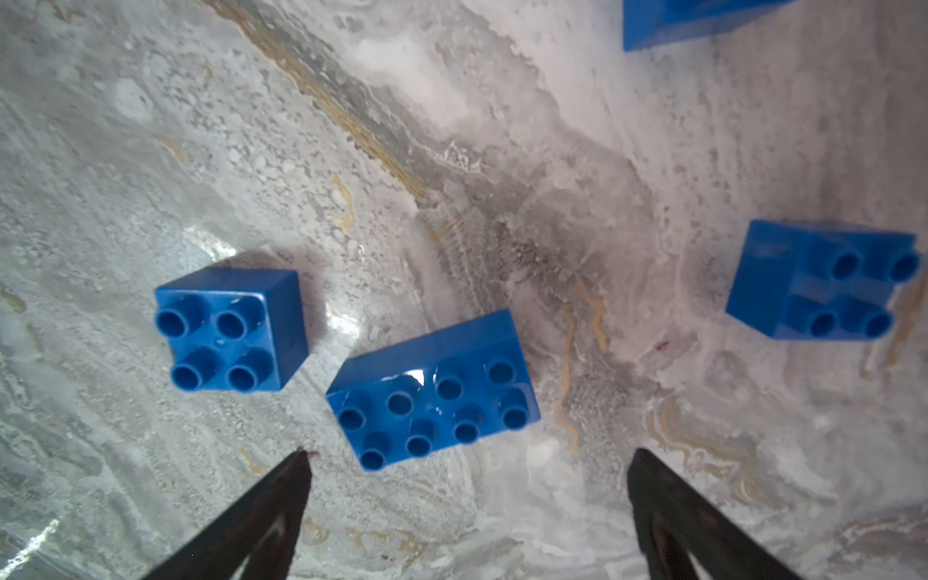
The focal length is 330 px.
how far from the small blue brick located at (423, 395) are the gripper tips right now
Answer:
24 mm.
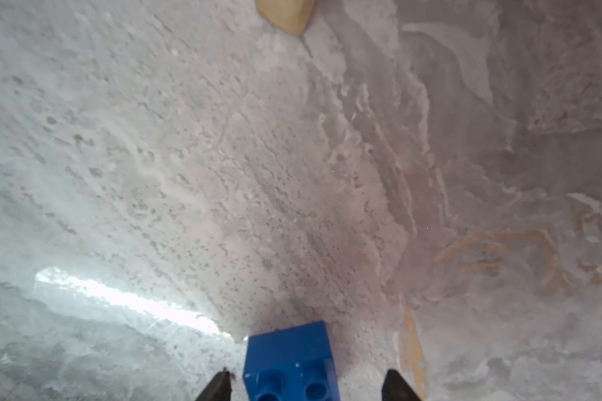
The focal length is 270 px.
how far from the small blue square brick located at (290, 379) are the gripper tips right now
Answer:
7 mm.
